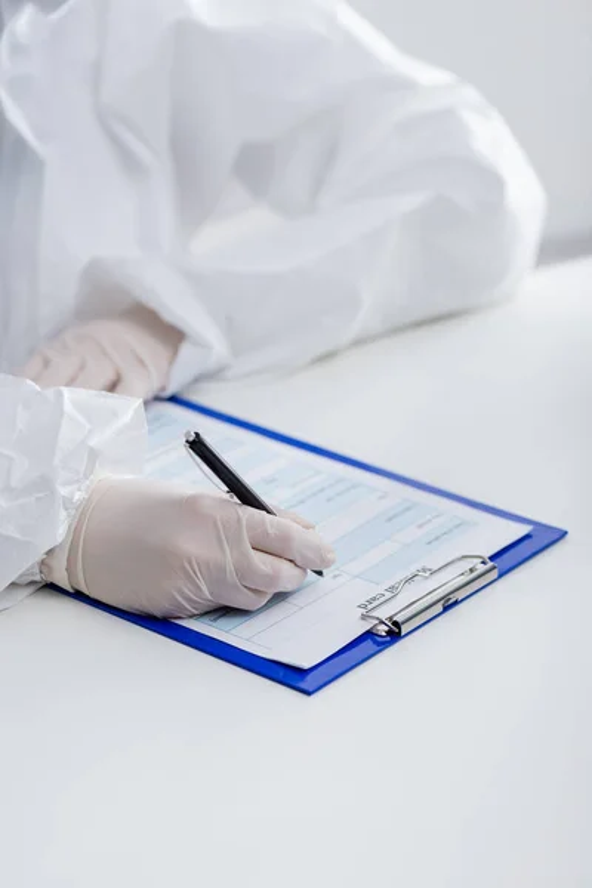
The distance from the camera to the white latex glove seen at <185, 549> is 1.21 meters.
Going straight from the blue clipboard seen at <357, 646> to the white paper form seen at <342, 518> covers 0.16 meters.
From where the picture was taken, the white paper form is about 1.33 meters away.
The nearer to the camera, of the clipboard metal clip and the point at <338, 59>, is the clipboard metal clip.
The blue clipboard has a depth from the camera of 1.19 meters.
Measured from the camera, the point at <314, 64> is 1.58 meters away.
The distance between the lens and the point at <3, 554> is 1.25 meters.
